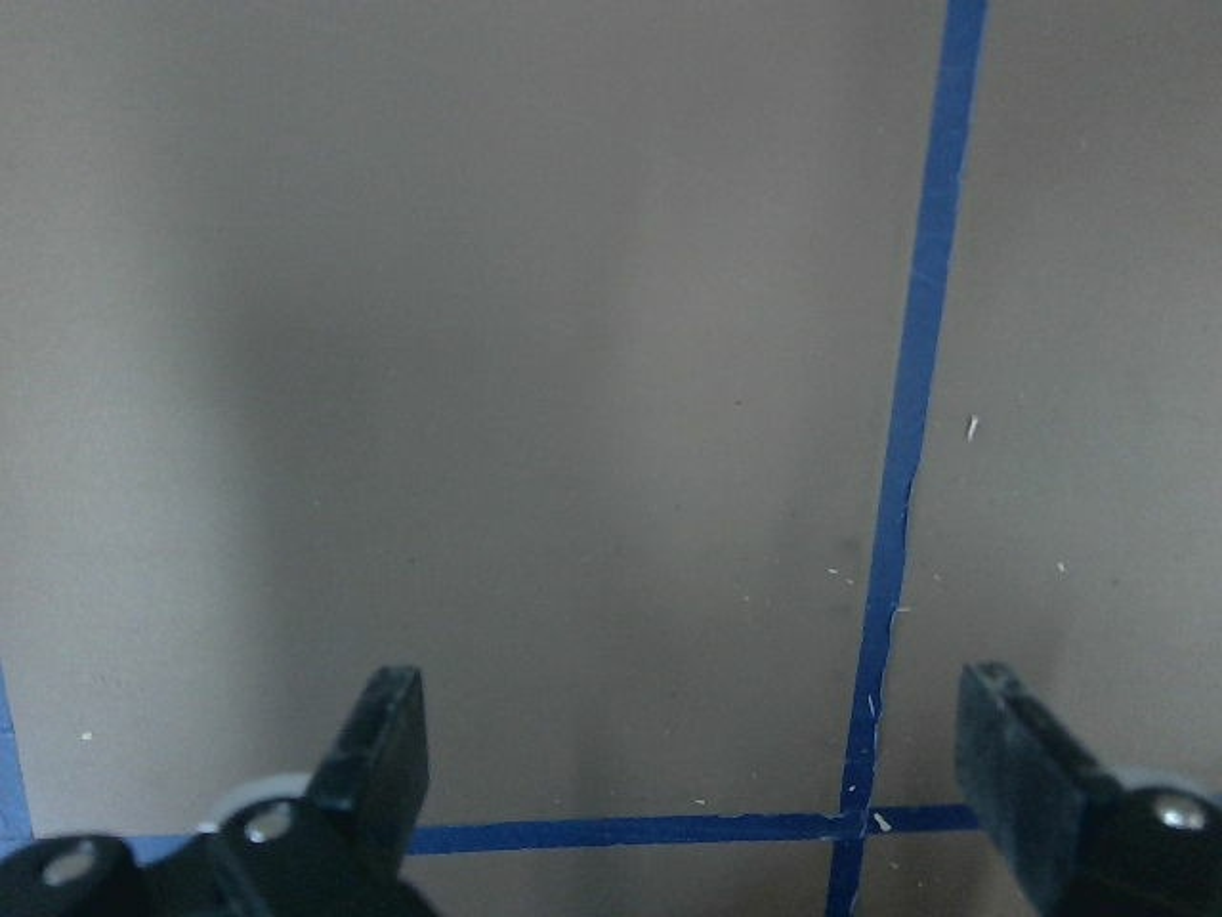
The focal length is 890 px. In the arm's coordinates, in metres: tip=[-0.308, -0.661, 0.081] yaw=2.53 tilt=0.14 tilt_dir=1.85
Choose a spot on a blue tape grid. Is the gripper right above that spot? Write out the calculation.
Blue tape grid: pixel (913, 352)
Where the gripper would land: (642, 515)
Error right in the image ≈ 0.070 m
Error up in the image ≈ 0.041 m
Image right, in the arm's axes = (cos(yaw), sin(yaw)) = (cos(2.53), sin(2.53)) = (-0.819, 0.574)
Image up, in the arm's axes = (-sin(yaw), cos(yaw)) = (-0.574, -0.819)
Move = error right · image right + error up · image up = 0.070 · (-0.819, 0.574) + 0.041 · (-0.574, -0.819) = (-0.081, 0.007) m
New position = tip + move = (-0.308, -0.661) + (-0.081, 0.007) = (-0.389, -0.654) m
Length of the move = √((-0.081)² + 0.007²) = 0.081 m
Lined up (within 0.02 m)? 0.081 ≥ 0.02, so no
